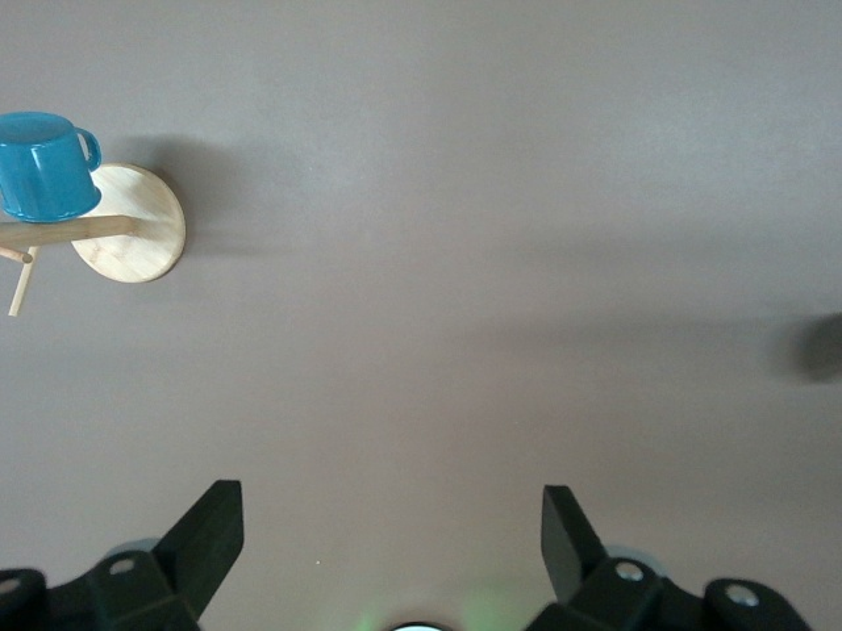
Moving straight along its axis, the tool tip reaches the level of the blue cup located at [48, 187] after 0.271 metres.
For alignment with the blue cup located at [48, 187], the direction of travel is left.
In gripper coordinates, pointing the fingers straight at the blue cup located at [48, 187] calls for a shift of 0.305 metres left and 0.151 metres up.
